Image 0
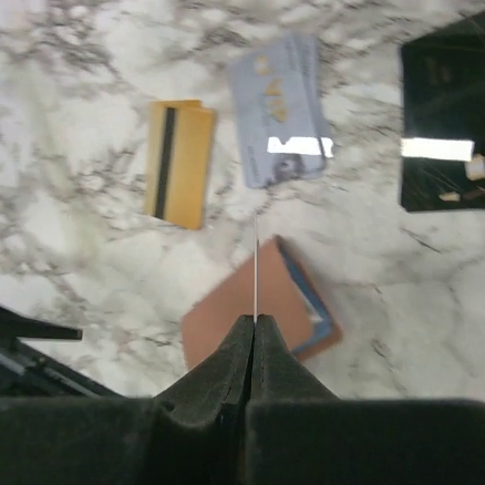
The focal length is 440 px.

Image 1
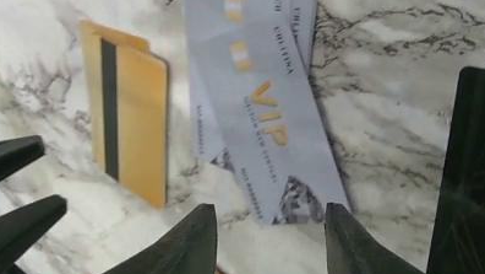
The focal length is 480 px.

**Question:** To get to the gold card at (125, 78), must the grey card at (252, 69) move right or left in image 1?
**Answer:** left

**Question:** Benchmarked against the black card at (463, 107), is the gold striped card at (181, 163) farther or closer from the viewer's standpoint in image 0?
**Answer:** farther

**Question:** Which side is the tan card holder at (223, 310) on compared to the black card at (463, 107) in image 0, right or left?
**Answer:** left

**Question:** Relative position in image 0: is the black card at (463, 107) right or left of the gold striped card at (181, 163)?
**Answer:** right

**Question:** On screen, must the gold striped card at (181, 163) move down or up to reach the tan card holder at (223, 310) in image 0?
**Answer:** down

